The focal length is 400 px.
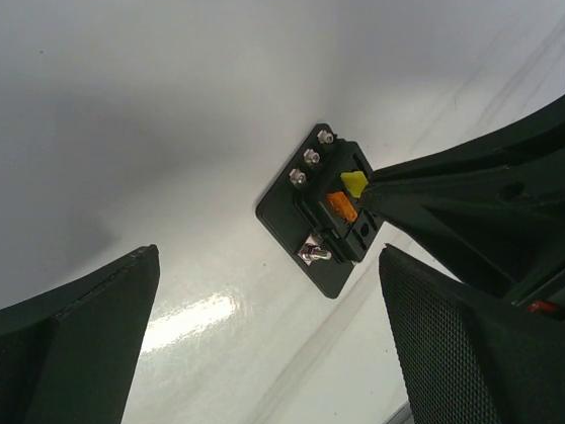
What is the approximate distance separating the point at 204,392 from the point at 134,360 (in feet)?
0.269

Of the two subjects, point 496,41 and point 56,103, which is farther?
point 496,41

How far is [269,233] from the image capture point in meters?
0.213

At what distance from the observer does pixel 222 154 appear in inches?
7.40

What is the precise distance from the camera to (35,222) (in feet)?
0.452

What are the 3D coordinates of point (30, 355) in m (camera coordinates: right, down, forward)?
(-0.046, 0.026, 0.071)

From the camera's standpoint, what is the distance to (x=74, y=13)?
0.457ft

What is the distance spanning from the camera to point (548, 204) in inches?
5.26

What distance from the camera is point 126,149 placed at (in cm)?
15.7

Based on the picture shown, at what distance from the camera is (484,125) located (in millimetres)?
387

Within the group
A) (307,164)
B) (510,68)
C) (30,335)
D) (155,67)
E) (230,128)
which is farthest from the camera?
(510,68)

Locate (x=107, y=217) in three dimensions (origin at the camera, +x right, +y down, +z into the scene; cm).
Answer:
(-6.9, 0.2, 15.5)

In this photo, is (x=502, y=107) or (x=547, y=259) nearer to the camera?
(x=547, y=259)

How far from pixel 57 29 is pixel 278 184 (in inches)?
4.67

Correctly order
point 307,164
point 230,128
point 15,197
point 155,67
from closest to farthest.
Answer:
point 15,197 → point 155,67 → point 230,128 → point 307,164

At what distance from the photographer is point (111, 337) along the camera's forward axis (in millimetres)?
106

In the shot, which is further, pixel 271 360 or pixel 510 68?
pixel 510 68

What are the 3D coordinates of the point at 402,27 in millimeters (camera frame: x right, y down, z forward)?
(85, -131, 279)

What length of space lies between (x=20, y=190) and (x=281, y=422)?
188mm

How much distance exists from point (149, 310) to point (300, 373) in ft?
0.438

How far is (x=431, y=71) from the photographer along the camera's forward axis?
31.1cm

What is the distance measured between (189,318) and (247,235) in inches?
1.94

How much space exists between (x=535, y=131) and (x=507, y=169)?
1.9cm
